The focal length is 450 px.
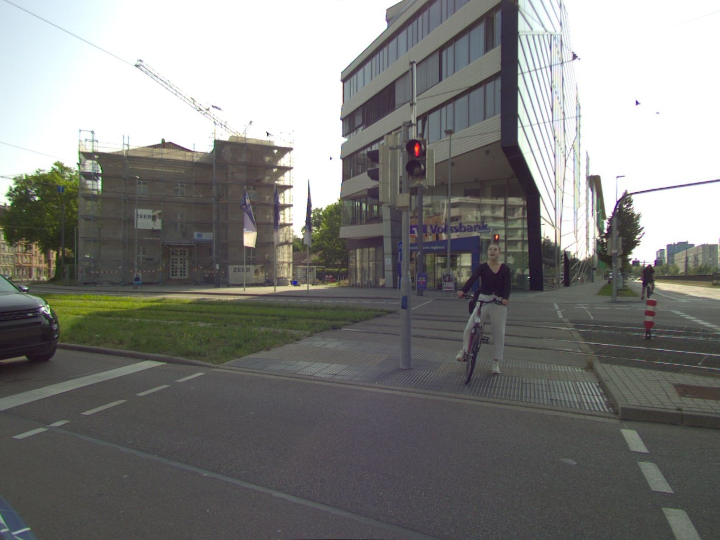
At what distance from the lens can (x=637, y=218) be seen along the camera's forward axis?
29.9 metres

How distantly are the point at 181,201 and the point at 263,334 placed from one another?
4163 cm

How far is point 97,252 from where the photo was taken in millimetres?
41730

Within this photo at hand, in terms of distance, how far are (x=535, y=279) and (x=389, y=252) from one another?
11337 millimetres

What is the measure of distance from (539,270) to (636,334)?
21115mm

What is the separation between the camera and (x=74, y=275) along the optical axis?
156ft

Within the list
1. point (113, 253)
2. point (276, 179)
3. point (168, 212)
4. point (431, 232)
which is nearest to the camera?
point (431, 232)

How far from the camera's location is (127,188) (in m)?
44.2

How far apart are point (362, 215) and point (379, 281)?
6179 millimetres

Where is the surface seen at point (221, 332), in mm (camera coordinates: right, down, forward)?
(-3287, 1429, 10501)

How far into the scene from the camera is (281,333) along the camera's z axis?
926 cm

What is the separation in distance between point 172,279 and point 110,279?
5755mm

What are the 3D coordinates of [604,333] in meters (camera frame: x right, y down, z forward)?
(5.76, 1.45, 10.88)

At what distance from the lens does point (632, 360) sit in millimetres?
7247

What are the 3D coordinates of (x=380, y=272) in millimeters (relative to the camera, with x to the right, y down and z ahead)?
(1823, 242, 42277)

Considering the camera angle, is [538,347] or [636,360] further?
[538,347]

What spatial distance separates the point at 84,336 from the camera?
378 inches

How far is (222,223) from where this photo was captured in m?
45.2

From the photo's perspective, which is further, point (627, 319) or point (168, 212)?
point (168, 212)

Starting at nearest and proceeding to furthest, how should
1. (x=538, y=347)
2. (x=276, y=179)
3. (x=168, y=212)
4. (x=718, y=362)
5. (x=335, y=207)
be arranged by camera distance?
(x=718, y=362) < (x=538, y=347) < (x=168, y=212) < (x=276, y=179) < (x=335, y=207)

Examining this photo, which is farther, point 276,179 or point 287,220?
point 276,179

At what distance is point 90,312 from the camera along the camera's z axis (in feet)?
52.3

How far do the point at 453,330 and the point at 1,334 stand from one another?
29.2 feet
